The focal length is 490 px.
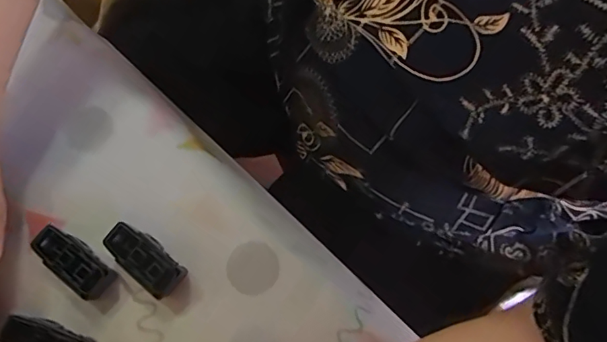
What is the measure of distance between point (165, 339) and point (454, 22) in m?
0.235

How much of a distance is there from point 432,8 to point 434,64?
26 mm

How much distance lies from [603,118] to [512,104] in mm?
35

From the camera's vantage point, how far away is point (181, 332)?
289mm

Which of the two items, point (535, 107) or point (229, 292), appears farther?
point (229, 292)

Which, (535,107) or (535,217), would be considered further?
(535,217)

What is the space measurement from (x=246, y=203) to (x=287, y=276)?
2.13 inches

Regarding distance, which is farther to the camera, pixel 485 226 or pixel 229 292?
pixel 485 226

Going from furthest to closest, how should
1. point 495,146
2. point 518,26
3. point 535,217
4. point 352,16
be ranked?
point 535,217 → point 352,16 → point 495,146 → point 518,26

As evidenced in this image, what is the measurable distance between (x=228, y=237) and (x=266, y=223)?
0.025m

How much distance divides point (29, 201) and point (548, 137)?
29.6 cm

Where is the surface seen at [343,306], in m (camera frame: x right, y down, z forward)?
(0.024, 0.083, 0.298)

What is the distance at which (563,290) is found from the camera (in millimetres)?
244

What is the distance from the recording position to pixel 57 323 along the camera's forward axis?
28.3 centimetres

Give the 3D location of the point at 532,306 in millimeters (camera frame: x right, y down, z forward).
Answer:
(115, 69, 256)

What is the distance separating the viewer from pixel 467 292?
1.491 ft

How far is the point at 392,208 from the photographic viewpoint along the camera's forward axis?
0.380 m

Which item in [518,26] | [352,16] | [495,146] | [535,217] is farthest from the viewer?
[535,217]

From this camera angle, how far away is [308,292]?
0.972 feet

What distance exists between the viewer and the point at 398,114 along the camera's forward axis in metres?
0.298

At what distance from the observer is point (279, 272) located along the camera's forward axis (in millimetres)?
298

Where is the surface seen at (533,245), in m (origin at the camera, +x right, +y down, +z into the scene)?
(0.168, 0.055, 0.374)

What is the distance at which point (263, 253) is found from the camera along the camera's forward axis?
0.989 ft
